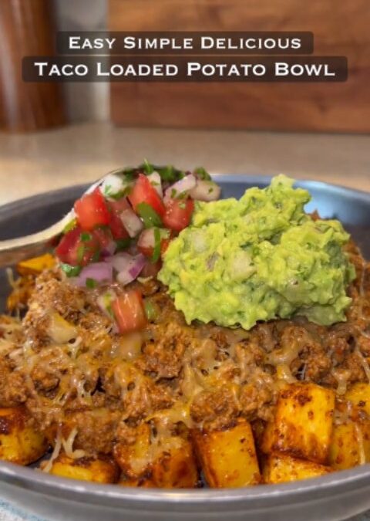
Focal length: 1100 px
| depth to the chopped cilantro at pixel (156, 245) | 0.416 meters. |
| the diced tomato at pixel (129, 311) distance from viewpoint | 0.404 meters. |
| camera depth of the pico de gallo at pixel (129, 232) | 0.422 meters. |
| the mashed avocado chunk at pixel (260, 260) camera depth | 0.392 meters. |
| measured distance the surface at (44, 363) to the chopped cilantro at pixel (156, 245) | 0.062 meters. |
